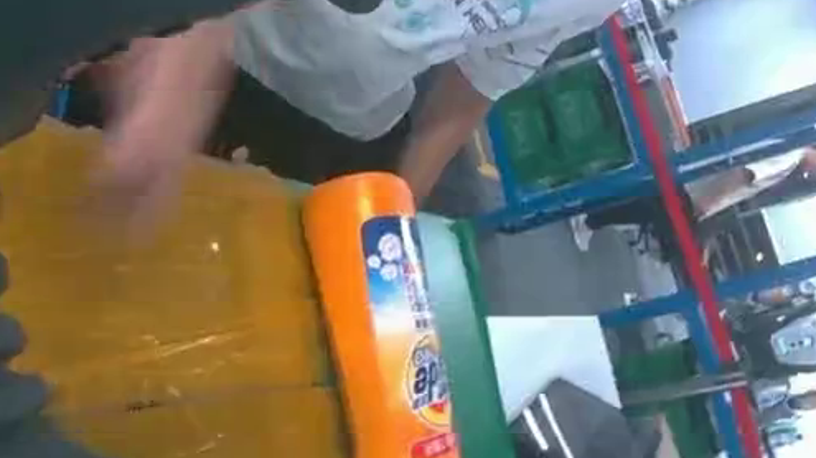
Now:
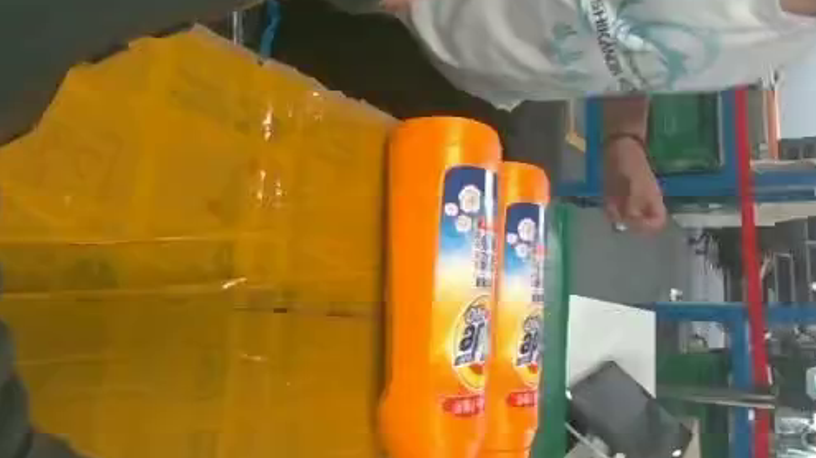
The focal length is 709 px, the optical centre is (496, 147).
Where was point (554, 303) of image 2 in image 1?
[465, 329]
